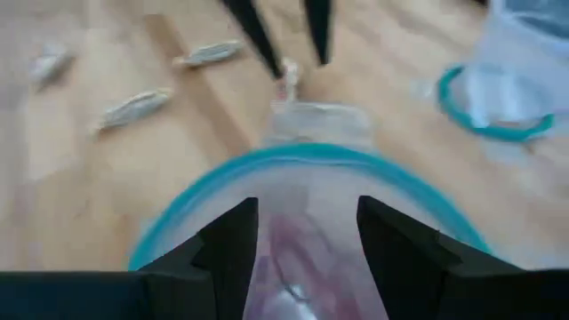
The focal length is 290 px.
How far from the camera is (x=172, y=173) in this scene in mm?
242

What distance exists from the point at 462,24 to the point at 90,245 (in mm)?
477

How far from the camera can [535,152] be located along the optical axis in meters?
0.253

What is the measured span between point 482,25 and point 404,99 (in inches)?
7.82

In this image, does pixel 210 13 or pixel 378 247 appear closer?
pixel 378 247

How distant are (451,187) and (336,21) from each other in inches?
10.34

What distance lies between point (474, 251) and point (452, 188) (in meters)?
0.191

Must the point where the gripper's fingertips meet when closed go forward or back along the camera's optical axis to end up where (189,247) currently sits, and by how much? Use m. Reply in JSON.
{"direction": "back", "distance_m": 0.042}

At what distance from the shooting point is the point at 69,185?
0.236 m

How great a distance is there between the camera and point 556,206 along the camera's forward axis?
0.727 ft

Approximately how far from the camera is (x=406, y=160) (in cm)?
24.8

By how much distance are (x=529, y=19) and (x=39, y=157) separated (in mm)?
569

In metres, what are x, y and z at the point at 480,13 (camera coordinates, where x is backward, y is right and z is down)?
(-0.393, 0.272, -0.202)

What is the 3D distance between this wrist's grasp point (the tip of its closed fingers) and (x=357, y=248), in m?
0.100

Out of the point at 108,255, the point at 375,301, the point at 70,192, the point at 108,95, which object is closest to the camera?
the point at 375,301

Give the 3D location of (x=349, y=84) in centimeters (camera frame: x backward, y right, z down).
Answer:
(-30.8, 7.1, -8.2)

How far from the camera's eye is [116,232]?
0.211 m

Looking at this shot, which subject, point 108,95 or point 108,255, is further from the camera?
point 108,95

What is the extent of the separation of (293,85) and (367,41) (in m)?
0.126

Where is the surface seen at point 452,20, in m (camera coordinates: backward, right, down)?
(-0.385, 0.229, -0.189)

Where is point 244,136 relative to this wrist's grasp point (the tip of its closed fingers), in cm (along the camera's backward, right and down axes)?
(-15.6, -4.5, -4.1)

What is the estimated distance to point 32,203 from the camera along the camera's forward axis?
22.6 cm

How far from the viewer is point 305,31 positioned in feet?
1.206

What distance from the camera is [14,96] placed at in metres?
0.302

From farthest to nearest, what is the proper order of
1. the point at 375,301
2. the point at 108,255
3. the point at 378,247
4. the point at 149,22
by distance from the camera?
the point at 149,22
the point at 108,255
the point at 375,301
the point at 378,247

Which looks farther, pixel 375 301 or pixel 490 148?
pixel 490 148

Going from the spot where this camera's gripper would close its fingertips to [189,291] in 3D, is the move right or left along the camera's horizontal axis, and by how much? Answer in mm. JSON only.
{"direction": "left", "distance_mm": 26}
